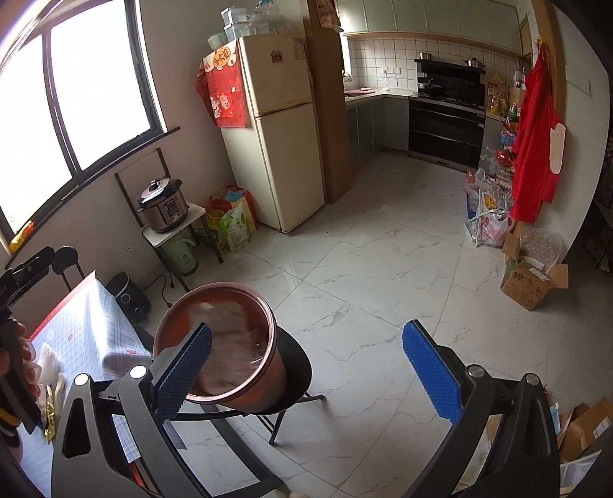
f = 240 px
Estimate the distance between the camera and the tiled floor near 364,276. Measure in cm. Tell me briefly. 134.8 centimeters from the camera.
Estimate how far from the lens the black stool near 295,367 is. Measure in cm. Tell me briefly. 57.0 centimeters, roughly.
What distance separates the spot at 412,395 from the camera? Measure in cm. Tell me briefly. Estimated at 81.1 centimeters.
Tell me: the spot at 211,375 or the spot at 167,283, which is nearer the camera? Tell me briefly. The spot at 211,375 sits closer.
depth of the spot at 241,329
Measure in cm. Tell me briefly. It's about 50.2 centimeters away.
